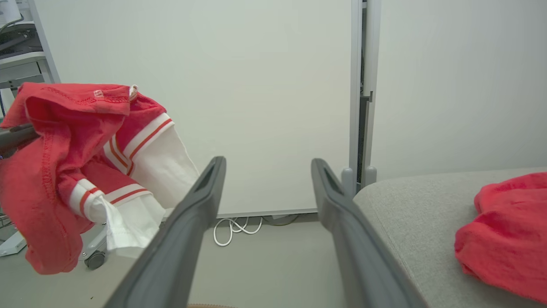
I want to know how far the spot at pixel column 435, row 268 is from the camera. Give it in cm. about 27.0 centimeters
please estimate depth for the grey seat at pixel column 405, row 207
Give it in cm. about 38.5 centimeters
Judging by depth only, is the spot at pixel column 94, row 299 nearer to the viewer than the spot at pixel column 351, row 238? no
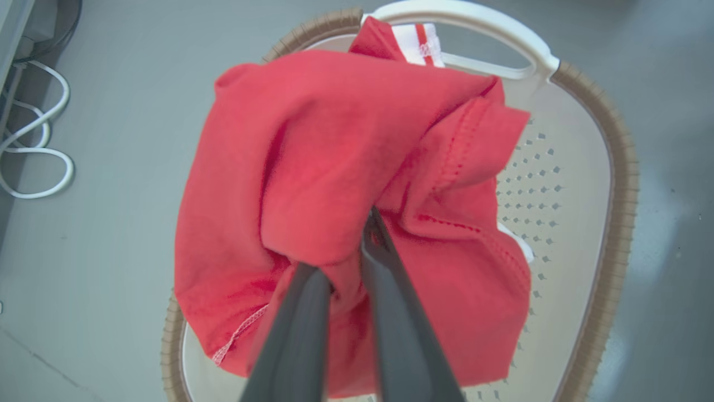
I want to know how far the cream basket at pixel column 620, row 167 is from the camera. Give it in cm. about 13.4 centimeters
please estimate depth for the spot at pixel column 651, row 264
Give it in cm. about 26.8 centimeters
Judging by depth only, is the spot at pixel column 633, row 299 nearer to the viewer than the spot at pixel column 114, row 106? yes
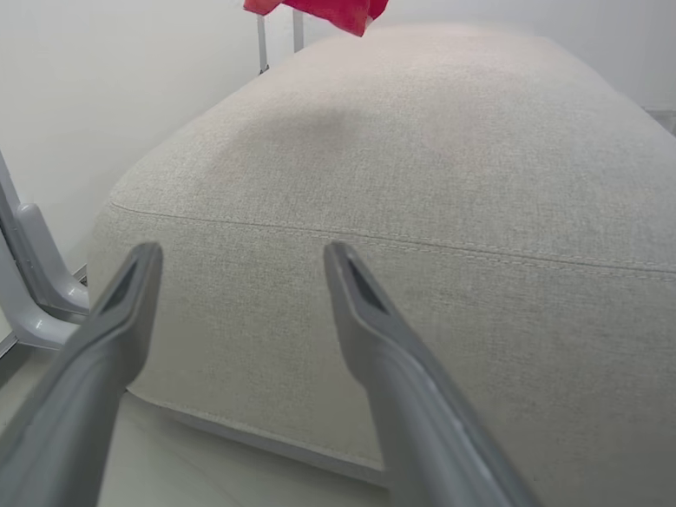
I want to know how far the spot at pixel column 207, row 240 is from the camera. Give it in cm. about 33.1 centimeters
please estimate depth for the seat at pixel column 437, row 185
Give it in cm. about 33.0 centimeters
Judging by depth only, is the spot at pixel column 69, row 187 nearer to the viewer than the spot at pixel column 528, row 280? no
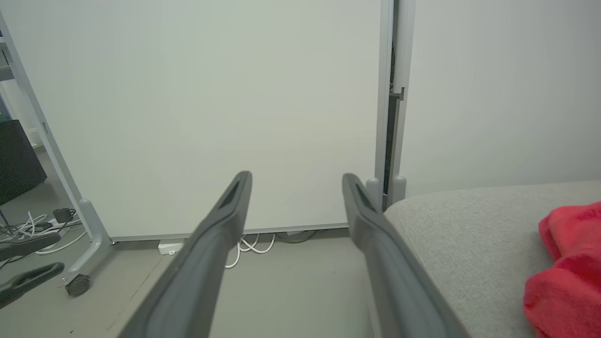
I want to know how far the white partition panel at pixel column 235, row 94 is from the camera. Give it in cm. about 61.4 centimeters
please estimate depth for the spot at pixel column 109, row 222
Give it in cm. about 80.7 centimeters
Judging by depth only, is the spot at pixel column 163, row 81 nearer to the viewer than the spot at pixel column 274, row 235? yes
